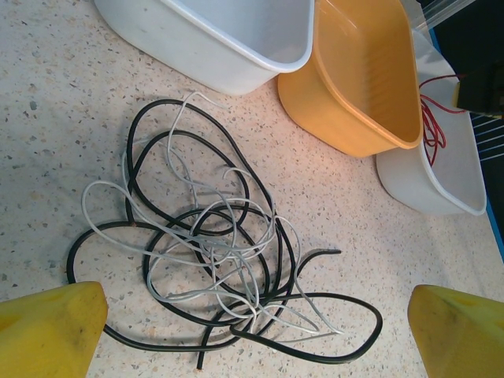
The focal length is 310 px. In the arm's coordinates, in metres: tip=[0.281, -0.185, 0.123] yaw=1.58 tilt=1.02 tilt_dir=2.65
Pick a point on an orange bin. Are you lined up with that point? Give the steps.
Orange bin: pixel (340, 113)
Where the gripper would land, going straight down: (137, 303)
Gap right in the picture ≈ 0.130 m
Gap up in the picture ≈ 0.154 m
Picture right, in the arm's axes = (cos(yaw), sin(yaw)) = (cos(1.58), sin(1.58)) = (-0.009, 1.000)
Picture up, in the arm's axes = (-sin(yaw), cos(yaw)) = (-1.000, -0.009)
Move = gap right × picture right + gap up × picture up = 0.130 × (-0.009, 1.000) + 0.154 × (-1.000, -0.009) = (-0.155, 0.129) m
New position = tip + move = (0.281, -0.185) + (-0.155, 0.129) = (0.126, -0.056) m
Length of the move = √((-0.155)² + 0.129²) = 0.202 m
Lined up (within 0.02 m)? 0.202 ≥ 0.02, so no
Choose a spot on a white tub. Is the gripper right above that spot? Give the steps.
White tub: pixel (231, 45)
Where the gripper would land, going straight down: (137, 303)
Gap right in the picture ≈ 0.014 m
Gap up in the picture ≈ 0.149 m
Picture right, in the arm's axes = (cos(yaw), sin(yaw)) = (cos(1.58), sin(1.58)) = (-0.009, 1.000)
Picture up, in the arm's axes = (-sin(yaw), cos(yaw)) = (-1.000, -0.009)
Move = gap right × picture right + gap up × picture up = 0.014 × (-0.009, 1.000) + 0.149 × (-1.000, -0.009) = (-0.149, 0.013) m
New position = tip + move = (0.281, -0.185) + (-0.149, 0.013) = (0.132, -0.172) m
Length of the move = √((-0.149)² + 0.013²) = 0.150 m
Lined up (within 0.02 m)? 0.150 ≥ 0.02, so no
